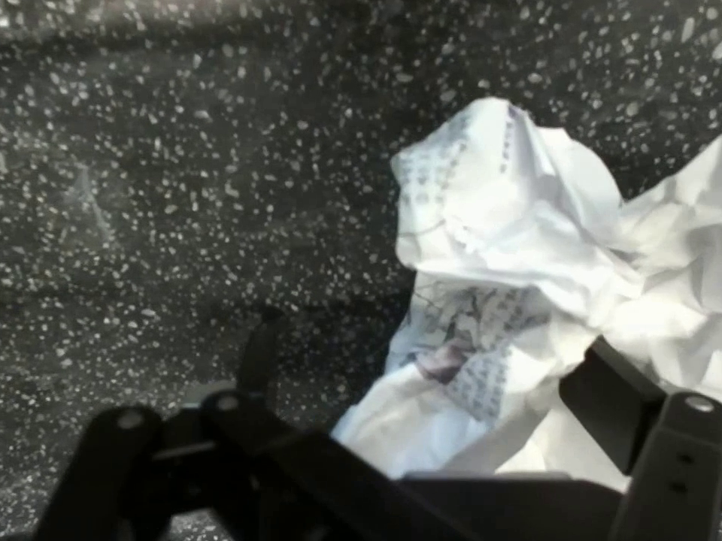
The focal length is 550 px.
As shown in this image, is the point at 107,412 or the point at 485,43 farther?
the point at 485,43

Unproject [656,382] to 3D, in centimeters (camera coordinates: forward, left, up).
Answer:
(14.8, -7.6, -2.9)

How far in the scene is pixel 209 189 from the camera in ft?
0.51

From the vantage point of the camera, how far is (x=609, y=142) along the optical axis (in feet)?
0.49

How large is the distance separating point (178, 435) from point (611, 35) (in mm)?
135

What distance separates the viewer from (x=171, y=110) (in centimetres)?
14.4

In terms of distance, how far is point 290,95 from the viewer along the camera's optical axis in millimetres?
143

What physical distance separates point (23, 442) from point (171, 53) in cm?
15.4

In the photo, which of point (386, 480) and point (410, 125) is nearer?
point (386, 480)

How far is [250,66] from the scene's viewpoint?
5.48 inches

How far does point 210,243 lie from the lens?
161mm

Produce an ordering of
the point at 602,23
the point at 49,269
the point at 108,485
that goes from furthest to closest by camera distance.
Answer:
the point at 49,269, the point at 602,23, the point at 108,485

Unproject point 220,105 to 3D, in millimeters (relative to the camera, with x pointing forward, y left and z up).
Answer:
(143, 37, 44)

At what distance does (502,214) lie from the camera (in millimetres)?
125

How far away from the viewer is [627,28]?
0.452ft

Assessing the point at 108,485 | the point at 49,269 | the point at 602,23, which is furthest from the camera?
the point at 49,269

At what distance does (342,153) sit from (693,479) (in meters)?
0.10

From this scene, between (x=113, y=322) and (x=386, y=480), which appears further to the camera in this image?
(x=113, y=322)

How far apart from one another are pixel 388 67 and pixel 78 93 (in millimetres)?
82

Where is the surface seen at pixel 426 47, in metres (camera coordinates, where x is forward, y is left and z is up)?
(0.138, -0.016, 0.055)

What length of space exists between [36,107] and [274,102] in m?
0.07

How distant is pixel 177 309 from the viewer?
171 mm

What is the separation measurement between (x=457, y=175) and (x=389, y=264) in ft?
0.16
